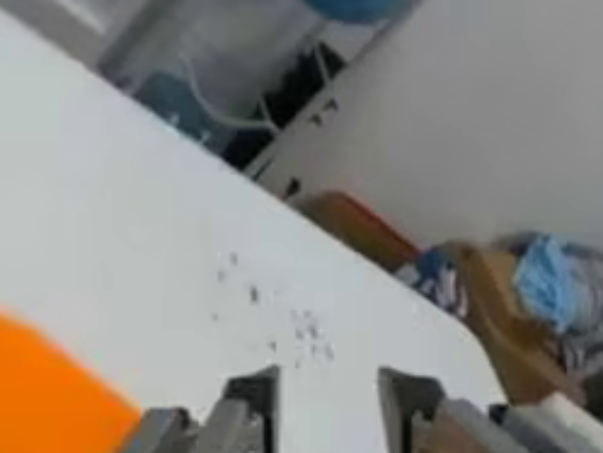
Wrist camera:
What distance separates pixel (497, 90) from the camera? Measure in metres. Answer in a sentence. Pixel (497, 90) lies at roughly 2.21 m from the camera.
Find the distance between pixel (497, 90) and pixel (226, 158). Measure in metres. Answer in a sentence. distance from pixel (497, 90) to pixel (226, 158) is roughly 0.81 m
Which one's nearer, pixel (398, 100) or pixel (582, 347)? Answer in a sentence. Between pixel (582, 347) and pixel (398, 100), the nearer to the camera turns out to be pixel (398, 100).
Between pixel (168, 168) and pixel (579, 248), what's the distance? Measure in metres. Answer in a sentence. The real-world distance between pixel (168, 168) and pixel (579, 248) is approximately 2.28 m.
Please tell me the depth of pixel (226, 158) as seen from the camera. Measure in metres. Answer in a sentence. The camera sees pixel (226, 158) at a depth of 1.94 m.
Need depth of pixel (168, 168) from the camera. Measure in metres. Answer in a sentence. In this image, the depth of pixel (168, 168) is roughly 0.56 m.
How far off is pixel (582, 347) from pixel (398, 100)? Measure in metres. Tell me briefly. Straight-line distance, pixel (398, 100) to pixel (582, 347): 1.02 m.
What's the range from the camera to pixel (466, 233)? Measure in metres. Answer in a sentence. In this image, the depth of pixel (466, 233) is roughly 2.51 m.
